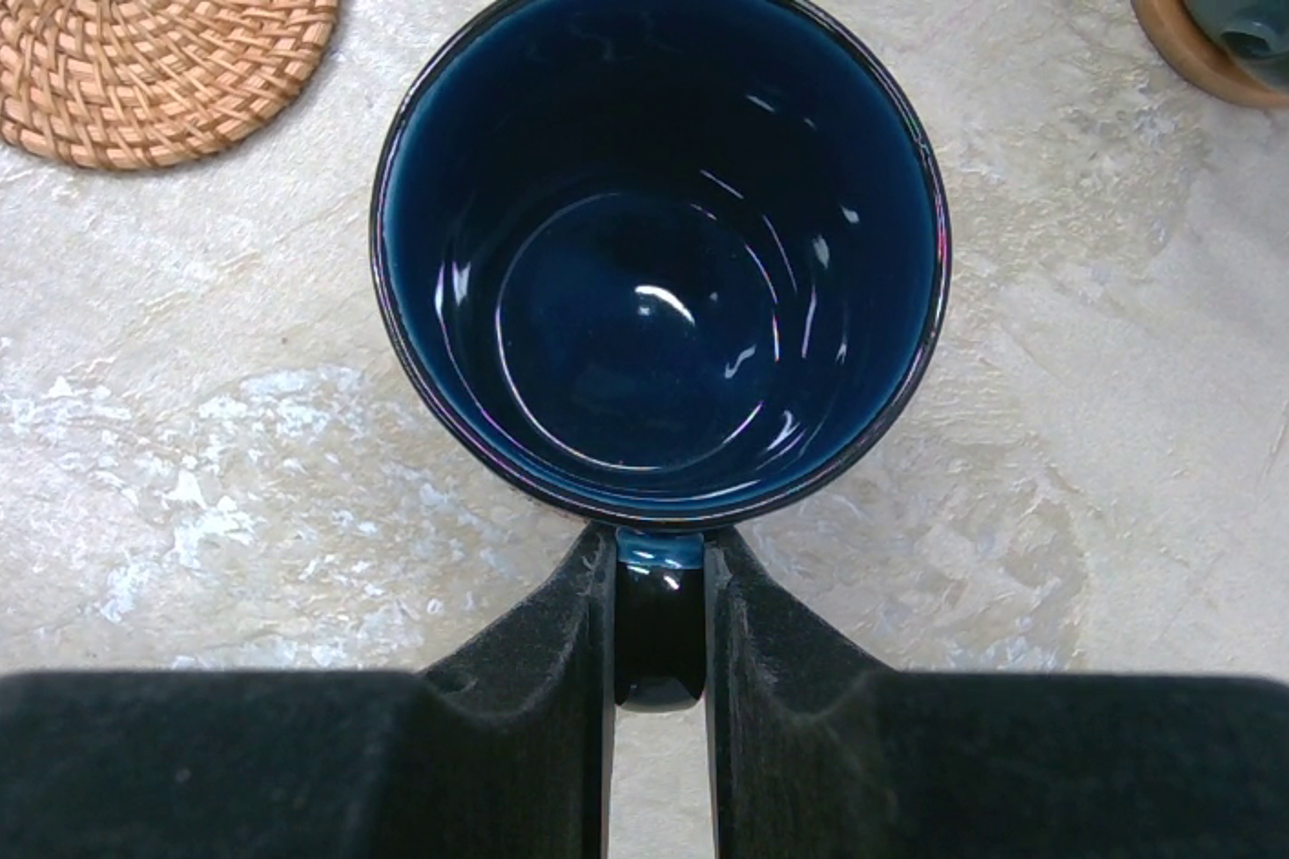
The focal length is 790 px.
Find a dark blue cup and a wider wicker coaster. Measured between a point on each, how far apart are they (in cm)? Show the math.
Dark blue cup: pixel (662, 223), depth ≈ 17.8 cm
Wider wicker coaster: pixel (115, 82), depth ≈ 19.1 cm
Difference across the image ≈ 13.9 cm
Depth difference = 19.1 − 17.8 = 1.3 cm
Distance = √(difference across the image² + depth difference²) = √(13.9² + 1.3²) = 14.0 cm
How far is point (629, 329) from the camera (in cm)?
18.6
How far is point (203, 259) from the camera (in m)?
0.20
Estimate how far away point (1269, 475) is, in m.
0.24
